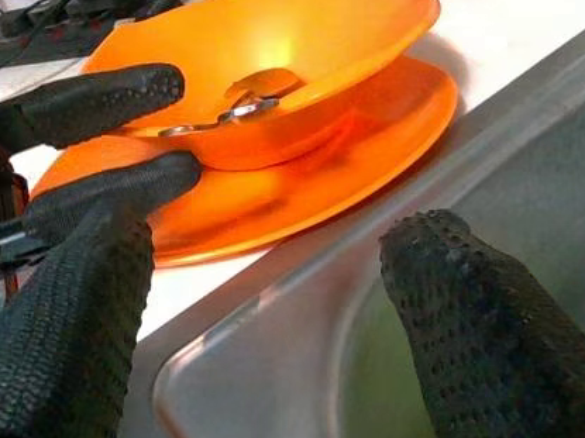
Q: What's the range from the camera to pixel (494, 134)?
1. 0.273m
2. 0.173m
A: 1
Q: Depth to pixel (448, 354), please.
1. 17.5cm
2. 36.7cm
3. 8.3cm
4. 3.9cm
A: 3
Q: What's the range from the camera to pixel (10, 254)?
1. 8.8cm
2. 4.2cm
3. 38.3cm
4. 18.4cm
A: 4
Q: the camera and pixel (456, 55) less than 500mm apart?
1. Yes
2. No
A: 1
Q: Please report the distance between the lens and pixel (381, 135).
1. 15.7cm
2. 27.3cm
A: 2
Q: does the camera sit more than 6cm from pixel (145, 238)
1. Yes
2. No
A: 1
